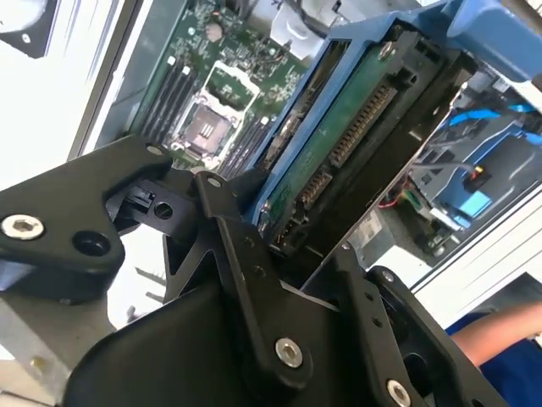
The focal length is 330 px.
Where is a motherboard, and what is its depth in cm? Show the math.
Pixel: (223, 80)
Edge pixels: (175, 156), (252, 28)
Span in the image = sqrt((252 - 175)**2 + (156 - 28)**2) = 149 px
Physical span ~ 20.2 cm
Distance from the camera = focal length * physical span / span in the image = 330 * 20.2 / 149 = 44.7 cm
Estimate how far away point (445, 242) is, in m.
0.400
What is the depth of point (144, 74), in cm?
39.2
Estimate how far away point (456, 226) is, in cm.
37.3
